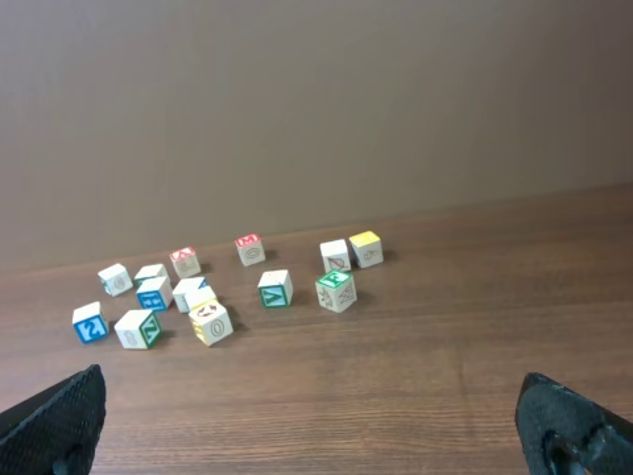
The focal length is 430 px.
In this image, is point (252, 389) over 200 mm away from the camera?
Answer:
Yes.
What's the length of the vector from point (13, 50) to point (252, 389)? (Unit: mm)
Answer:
Roughly 545 mm.
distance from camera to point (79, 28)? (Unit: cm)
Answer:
Roughly 54 cm.
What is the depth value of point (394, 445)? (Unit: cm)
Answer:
Roughly 29 cm.
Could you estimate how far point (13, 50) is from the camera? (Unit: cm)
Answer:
Roughly 55 cm.
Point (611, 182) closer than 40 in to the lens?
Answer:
Yes.
